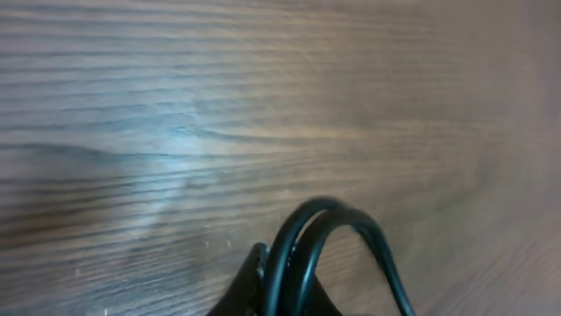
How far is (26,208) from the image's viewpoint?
0.393 feet

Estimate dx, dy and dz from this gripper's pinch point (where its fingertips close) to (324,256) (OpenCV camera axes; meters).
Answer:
(0.031, 0.034, 0.102)

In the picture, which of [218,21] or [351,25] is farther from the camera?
[351,25]

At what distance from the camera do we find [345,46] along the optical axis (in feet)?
0.741

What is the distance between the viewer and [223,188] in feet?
0.541

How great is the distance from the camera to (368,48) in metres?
0.240

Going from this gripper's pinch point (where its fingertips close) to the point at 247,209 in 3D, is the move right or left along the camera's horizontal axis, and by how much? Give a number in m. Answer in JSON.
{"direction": "left", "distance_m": 0.019}

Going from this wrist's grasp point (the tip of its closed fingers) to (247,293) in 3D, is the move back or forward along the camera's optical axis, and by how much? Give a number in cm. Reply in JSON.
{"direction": "back", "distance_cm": 3.2}

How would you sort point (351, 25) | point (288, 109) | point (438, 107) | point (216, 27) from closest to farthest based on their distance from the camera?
point (216, 27)
point (288, 109)
point (351, 25)
point (438, 107)

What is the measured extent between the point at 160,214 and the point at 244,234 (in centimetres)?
4.9

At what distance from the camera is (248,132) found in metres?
0.176

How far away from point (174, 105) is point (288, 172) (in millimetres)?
81

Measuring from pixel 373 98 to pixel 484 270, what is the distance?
0.230m

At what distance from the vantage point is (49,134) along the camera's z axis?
0.126m

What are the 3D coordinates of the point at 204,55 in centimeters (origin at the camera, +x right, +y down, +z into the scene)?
(-4.5, -6.0, 16.6)

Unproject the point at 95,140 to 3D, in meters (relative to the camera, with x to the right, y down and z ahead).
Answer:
(-0.088, -0.009, 0.135)

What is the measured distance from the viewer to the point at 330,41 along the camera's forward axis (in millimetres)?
218

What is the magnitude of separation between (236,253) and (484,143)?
0.315 metres

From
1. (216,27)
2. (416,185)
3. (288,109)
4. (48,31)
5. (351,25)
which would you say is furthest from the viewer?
(416,185)

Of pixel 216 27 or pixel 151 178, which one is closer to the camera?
pixel 151 178

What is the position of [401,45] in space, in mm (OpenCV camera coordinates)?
(111, -105, 263)

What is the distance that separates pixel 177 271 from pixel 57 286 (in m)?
0.050

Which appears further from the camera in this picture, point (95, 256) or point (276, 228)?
point (276, 228)

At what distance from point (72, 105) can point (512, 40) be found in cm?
51.4

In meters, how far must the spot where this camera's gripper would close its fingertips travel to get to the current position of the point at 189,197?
0.078

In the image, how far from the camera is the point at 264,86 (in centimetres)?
18.5

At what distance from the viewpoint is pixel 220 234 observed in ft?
0.530
